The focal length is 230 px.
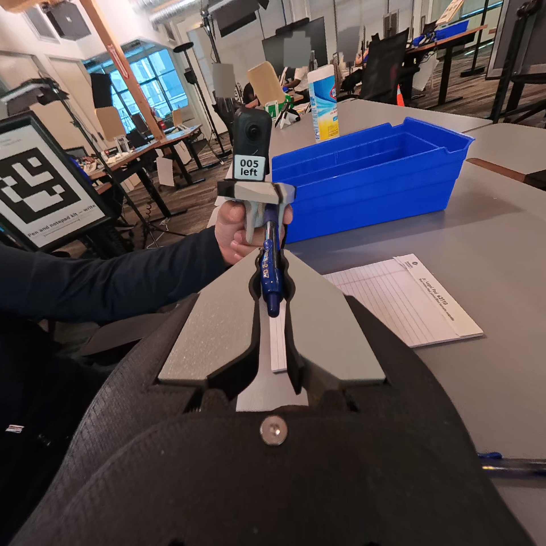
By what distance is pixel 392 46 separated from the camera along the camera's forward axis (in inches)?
69.73

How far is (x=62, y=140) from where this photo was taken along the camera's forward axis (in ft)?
11.749

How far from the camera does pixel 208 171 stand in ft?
14.867

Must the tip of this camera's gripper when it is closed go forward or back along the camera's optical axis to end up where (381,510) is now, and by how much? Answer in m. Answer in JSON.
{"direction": "back", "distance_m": 0.113}

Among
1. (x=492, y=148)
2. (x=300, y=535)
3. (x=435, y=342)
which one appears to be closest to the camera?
(x=300, y=535)

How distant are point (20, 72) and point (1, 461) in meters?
5.593

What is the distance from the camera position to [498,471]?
144 mm

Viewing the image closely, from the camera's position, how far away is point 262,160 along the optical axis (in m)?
0.300

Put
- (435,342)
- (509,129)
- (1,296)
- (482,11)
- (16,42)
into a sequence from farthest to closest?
(482,11) > (16,42) > (509,129) > (1,296) > (435,342)

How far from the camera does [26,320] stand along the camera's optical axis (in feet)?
1.218

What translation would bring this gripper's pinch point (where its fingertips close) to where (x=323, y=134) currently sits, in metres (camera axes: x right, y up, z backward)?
(0.177, 0.474, -0.655)

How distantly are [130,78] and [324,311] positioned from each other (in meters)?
5.673

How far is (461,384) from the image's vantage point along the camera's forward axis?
189 millimetres

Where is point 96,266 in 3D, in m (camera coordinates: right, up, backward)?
(-0.294, 0.011, -0.381)

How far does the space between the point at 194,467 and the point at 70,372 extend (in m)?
0.500

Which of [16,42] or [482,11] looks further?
[482,11]

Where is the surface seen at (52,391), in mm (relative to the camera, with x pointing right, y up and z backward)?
(-337, -181, -350)

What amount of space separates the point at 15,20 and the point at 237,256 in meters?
6.098

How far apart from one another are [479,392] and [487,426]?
0.025m

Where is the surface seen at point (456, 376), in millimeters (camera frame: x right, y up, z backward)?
(156, -87, -194)

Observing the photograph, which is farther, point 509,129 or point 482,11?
point 482,11

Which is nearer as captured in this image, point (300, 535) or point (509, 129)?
point (300, 535)

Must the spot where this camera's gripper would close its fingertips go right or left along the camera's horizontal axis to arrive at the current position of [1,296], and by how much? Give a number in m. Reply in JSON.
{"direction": "left", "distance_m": 0.385}

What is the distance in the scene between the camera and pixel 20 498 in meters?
0.270

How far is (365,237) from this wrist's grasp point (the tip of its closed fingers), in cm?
26.8

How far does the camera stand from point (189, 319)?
0.272 feet

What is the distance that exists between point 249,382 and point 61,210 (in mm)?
892
